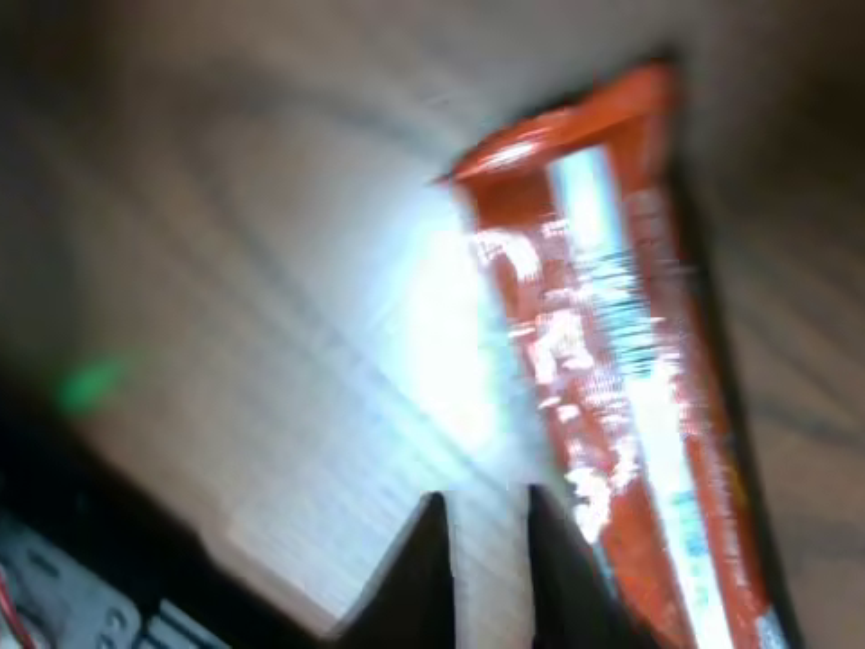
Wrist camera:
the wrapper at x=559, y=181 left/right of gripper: Right.
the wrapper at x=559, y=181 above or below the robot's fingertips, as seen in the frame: Above.
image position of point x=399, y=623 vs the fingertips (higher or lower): Lower.
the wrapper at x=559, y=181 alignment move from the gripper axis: 2.0 cm right / 4.4 cm up.
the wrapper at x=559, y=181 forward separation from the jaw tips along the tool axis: 6.6 cm.
